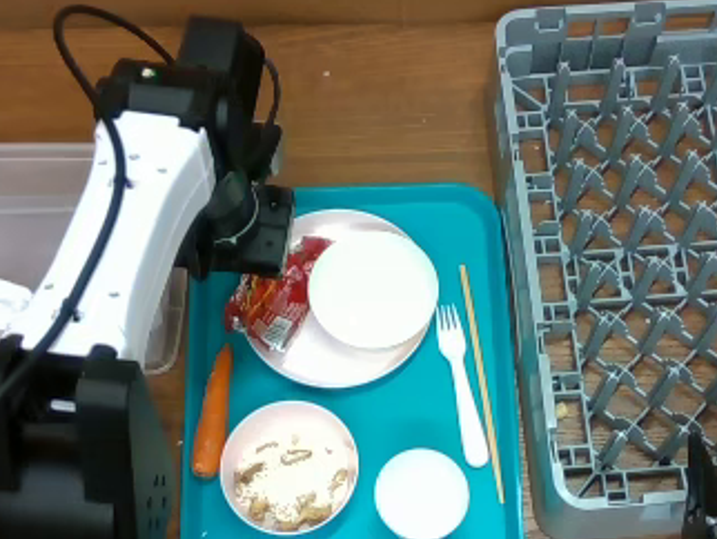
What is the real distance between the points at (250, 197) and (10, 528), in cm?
32.1
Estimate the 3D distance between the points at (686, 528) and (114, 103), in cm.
48.3
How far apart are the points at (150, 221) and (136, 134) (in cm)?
6.7
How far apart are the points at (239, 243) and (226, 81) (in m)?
0.17
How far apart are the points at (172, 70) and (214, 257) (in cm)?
18.7
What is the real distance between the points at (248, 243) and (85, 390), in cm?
32.0
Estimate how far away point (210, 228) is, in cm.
74.3
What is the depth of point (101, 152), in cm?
58.5
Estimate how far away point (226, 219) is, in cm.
73.7
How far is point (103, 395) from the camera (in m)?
0.48
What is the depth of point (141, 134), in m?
0.59
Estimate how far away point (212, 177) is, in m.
0.63
